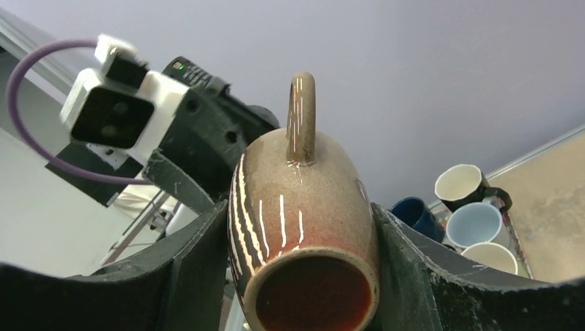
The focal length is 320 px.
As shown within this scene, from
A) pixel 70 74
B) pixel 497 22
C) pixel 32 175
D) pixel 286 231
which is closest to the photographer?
pixel 286 231

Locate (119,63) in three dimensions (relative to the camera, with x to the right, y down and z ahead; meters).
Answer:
(-0.110, -0.065, 0.203)

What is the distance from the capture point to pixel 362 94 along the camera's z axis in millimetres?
636

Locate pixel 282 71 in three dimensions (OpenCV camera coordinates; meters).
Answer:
(-0.019, -0.187, 0.633)

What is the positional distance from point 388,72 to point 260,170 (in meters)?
0.551

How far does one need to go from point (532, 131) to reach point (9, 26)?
1.082 metres

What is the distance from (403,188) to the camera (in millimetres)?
750

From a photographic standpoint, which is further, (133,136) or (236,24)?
(236,24)

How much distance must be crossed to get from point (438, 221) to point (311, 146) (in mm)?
557

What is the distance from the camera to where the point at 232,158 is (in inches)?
7.59

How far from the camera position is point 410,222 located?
0.627 meters

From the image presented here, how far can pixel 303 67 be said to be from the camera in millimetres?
623

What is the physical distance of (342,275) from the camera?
10.0cm

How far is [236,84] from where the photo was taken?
0.662 m

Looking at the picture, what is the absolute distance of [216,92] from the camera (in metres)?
0.207

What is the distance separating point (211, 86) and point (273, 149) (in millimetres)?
100

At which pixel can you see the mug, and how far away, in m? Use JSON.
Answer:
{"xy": [303, 202], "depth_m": 0.105}

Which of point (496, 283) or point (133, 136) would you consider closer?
point (496, 283)
